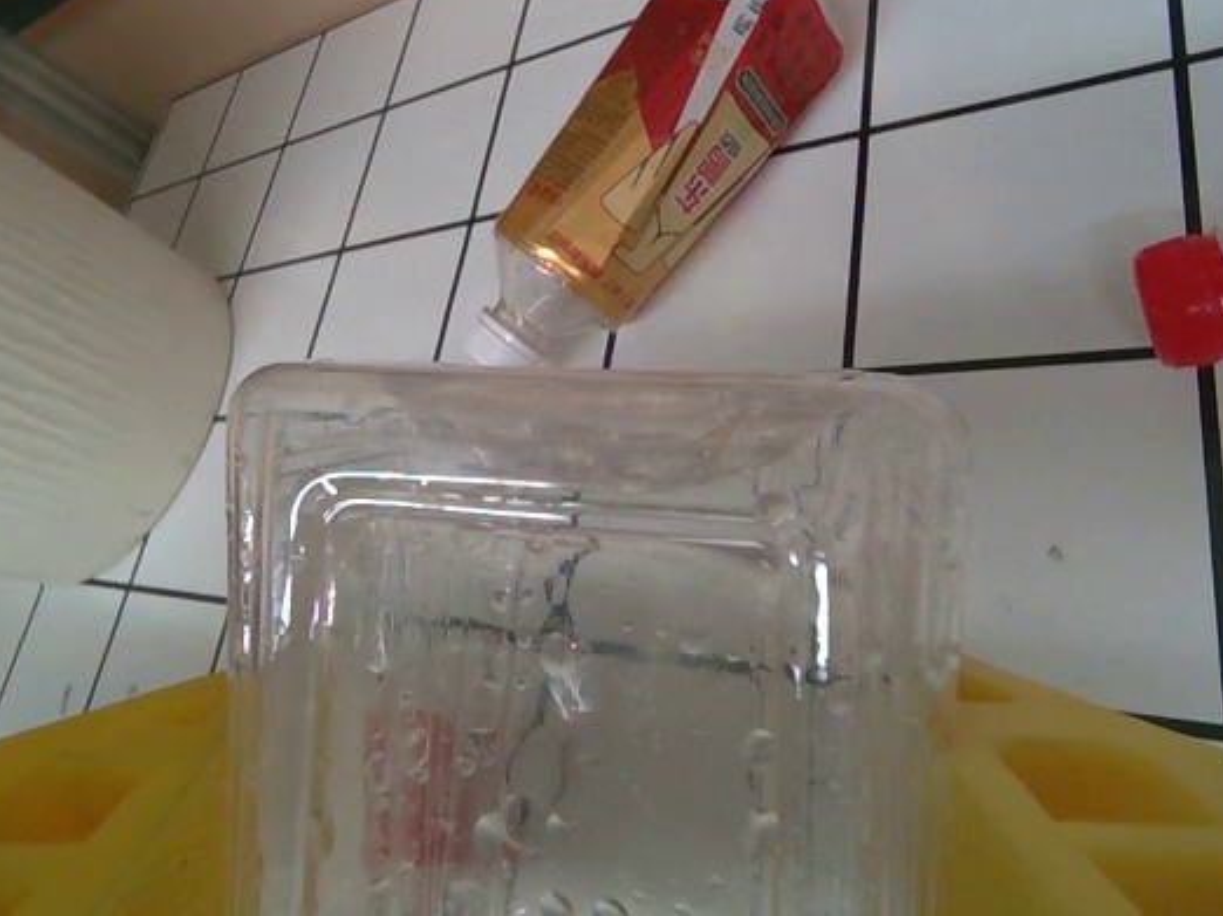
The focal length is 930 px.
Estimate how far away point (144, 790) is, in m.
0.065
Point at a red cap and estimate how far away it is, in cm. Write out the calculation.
Position in the image: (1186, 272)
Edges: (1174, 238), (1211, 363)
Size in the image = √((1211 - 1174)² + (363 - 238)²) = 130 px
Physical size ≈ 3.3 cm
Distance from the camera = focal length × physical size / size in the image = 930 × 3.3 / 130 = 23.6 cm
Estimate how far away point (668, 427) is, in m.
0.071
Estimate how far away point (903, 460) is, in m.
0.068
